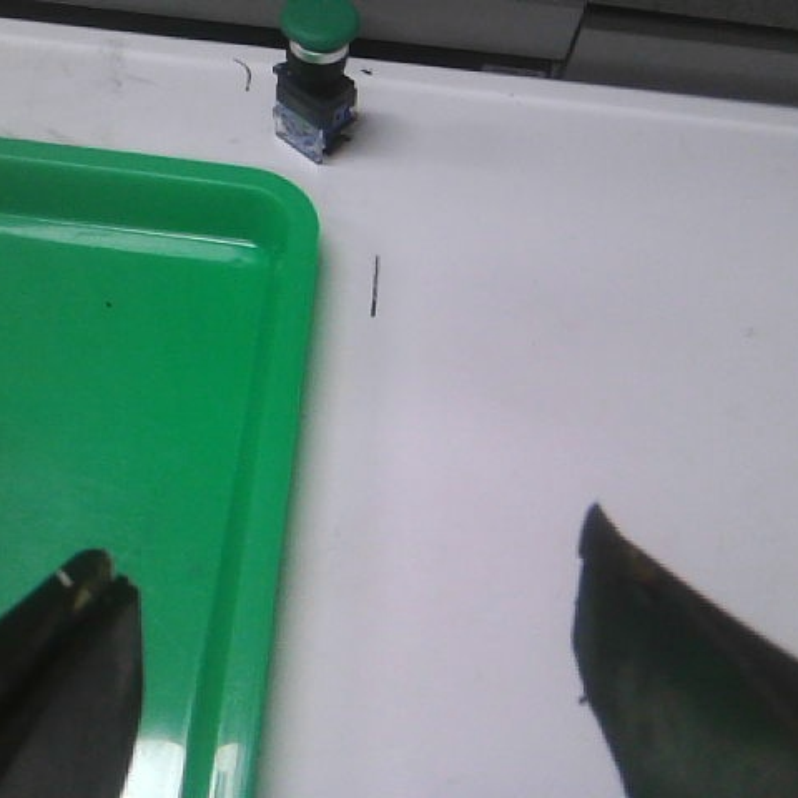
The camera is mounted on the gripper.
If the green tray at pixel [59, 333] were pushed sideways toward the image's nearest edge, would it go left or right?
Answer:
left
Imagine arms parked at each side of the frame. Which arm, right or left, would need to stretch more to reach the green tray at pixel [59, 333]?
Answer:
right
